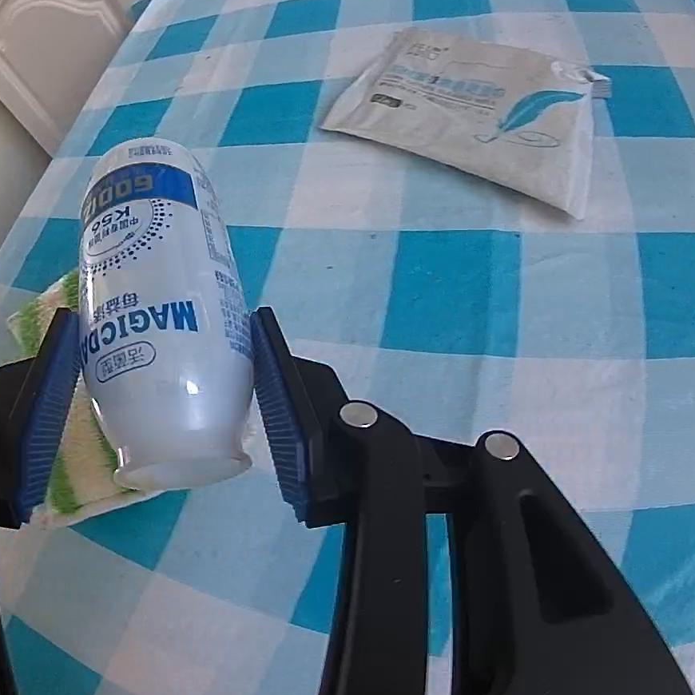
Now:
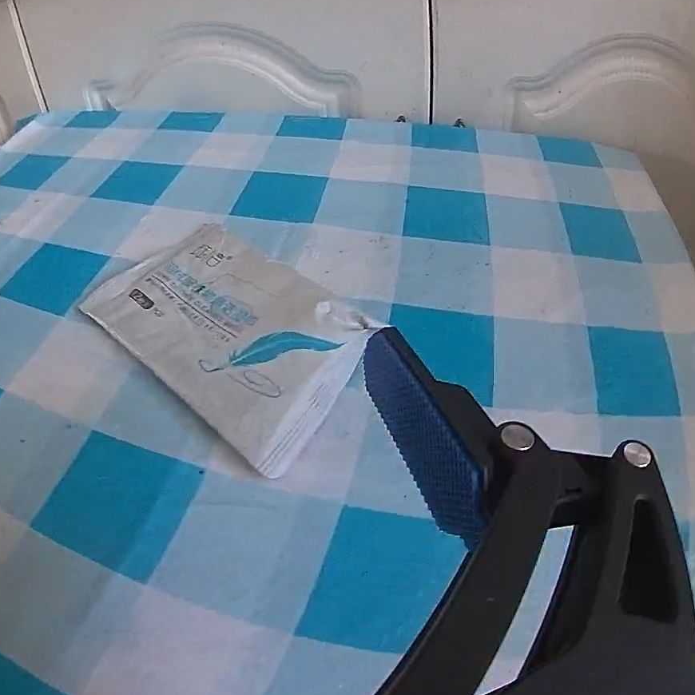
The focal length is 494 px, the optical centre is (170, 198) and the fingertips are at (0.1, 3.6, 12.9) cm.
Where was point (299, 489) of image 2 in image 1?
[599, 228]
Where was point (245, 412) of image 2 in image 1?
[539, 165]
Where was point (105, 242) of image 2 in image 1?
[308, 70]
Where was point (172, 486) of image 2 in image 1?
[499, 256]
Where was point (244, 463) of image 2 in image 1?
[554, 213]
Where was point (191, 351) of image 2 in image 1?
[461, 130]
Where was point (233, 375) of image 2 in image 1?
[510, 139]
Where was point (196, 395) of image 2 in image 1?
[488, 164]
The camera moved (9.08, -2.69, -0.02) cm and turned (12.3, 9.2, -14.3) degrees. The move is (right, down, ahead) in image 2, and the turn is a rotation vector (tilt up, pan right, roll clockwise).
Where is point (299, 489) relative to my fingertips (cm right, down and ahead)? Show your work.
Same point in image 1: (599, 228)
Lens distortion: too large to triangulate
Depth ≈ 16.3 cm
Right of the camera ≈ 5.0 cm
Down from the camera ≈ 11.3 cm
Offset = (right, down, depth) - fingertips = (5.0, 11.3, 16.3) - (0.1, 3.6, 12.9) = (4.9, 7.7, 3.4) cm
Would the fingertips close on that exact spot? no
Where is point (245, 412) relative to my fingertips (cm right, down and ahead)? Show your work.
Same point in image 1: (539, 165)
Lens distortion: too large to triangulate
Depth ≈ 18.2 cm
Right of the camera ≈ 3.0 cm
Down from the camera ≈ 8.6 cm
Offset = (right, down, depth) - fingertips = (3.0, 8.6, 18.2) - (0.1, 3.6, 12.9) = (2.9, 5.0, 5.3) cm
Would the fingertips close on that exact spot? no
